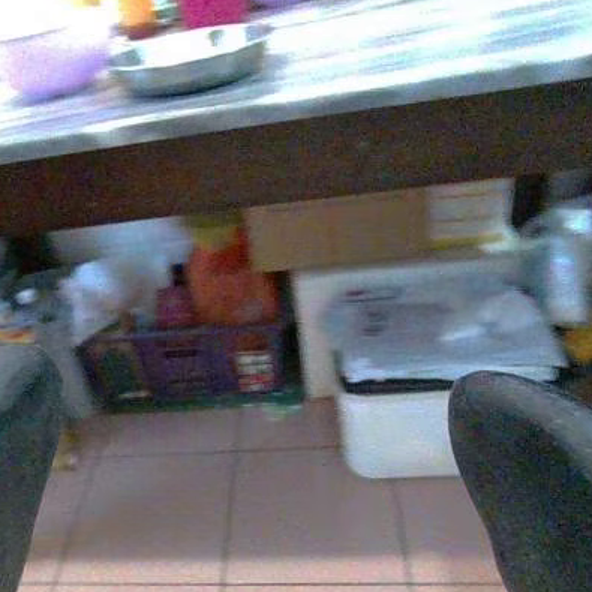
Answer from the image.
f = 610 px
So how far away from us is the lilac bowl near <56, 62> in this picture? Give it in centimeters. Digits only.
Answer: 56.4
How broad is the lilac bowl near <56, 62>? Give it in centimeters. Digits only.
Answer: 6.1
